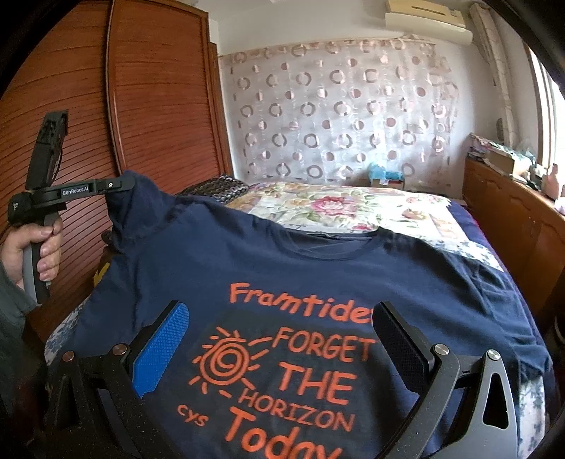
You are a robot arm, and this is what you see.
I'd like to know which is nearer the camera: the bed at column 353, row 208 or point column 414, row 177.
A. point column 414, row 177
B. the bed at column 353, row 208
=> B.
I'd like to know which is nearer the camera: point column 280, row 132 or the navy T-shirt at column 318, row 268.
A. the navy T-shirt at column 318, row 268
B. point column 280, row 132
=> A.
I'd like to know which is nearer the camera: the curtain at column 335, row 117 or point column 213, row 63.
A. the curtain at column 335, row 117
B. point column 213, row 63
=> B.
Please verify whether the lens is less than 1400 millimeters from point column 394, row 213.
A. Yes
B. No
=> A.
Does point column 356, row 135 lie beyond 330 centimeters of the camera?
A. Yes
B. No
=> B.
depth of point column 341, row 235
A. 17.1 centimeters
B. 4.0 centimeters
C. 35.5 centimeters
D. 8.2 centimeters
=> C.
